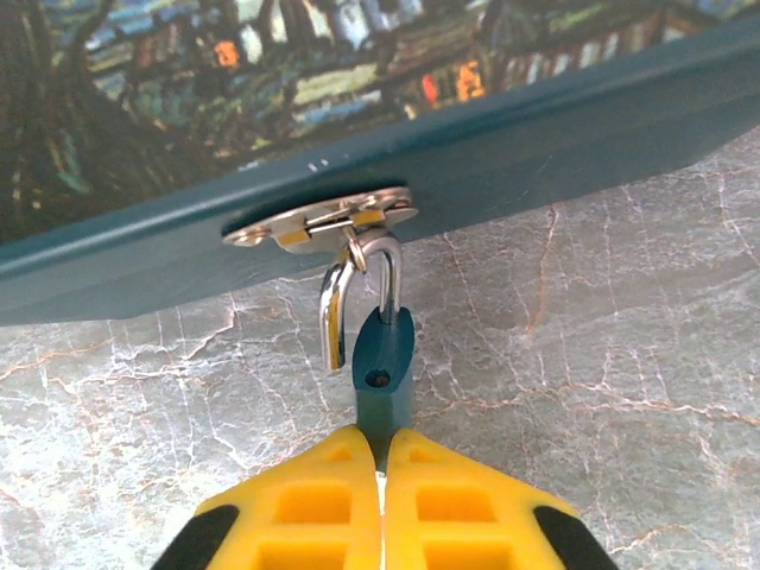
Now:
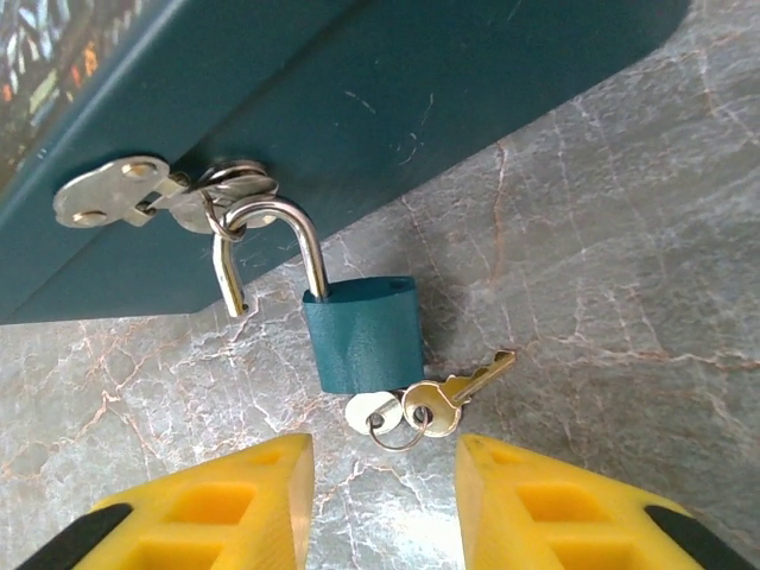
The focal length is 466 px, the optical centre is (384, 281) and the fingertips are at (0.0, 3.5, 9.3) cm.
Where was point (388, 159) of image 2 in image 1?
[487, 203]
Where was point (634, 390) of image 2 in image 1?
[645, 432]
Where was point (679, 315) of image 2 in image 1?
[684, 374]
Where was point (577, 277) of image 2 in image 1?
[608, 335]
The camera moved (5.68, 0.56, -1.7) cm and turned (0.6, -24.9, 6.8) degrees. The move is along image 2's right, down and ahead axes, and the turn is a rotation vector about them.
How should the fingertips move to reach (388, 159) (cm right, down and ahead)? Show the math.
In image 1: (487, 203)
Lens distortion: small
Corrected for the turn = (487, 203) rotated by (-0.6, 24.9, -6.8) degrees = (725, 163)
Disparity in x = 725 - 388 = 337 px
Pixels from centre = 725 - 384 = 341 px
Depth = (focal length × move right - pixels from centre × move ahead) / disparity = (466 × 5.68 - 341 × (-1.7)) / 337 = (2646.88 - (-579.7)) / 337 = 3226.58 / 337 = 9.6 cm
Right of the camera = (x - centre x) × depth / focal length = (388 - 384) × 9.6 / 466 = 0.1 cm
Down from the camera = (y - centre y) × depth / focal length = (159 - 281) × 9.6 / 466 = -2.5 cm
Offset = (right, down, depth) - fingertips = (0.1, -2.5, 9.6) - (0.0, 3.5, 9.3) = (0.1, -6.0, 0.3) cm
Between the fingers? no
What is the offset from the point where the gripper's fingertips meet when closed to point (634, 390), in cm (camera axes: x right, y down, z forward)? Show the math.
In image 1: (645, 432)
Lens distortion: small
Corrected for the turn = (645, 432) rotated by (-0.6, 24.9, -6.8) degrees = (1062, 451)
Disparity in x = 1062 - 634 = 428 px
Pixels from centre = 1062 - 384 = 678 px
Depth = (focal length × move right - pixels from centre × move ahead) / disparity = (466 × 5.68 - 678 × (-1.7)) / 428 = (2646.88 - (-1152.6)) / 428 = 3799.48 / 428 = 8.9 cm
Right of the camera = (x - centre x) × depth / focal length = (634 - 384) × 8.9 / 466 = 4.8 cm
Down from the camera = (y - centre y) × depth / focal length = (390 - 281) × 8.9 / 466 = 2.1 cm
Offset = (right, down, depth) - fingertips = (4.8, 2.1, 8.9) - (0.0, 3.5, 9.3) = (4.8, -1.4, -0.4) cm
Between the fingers? maybe
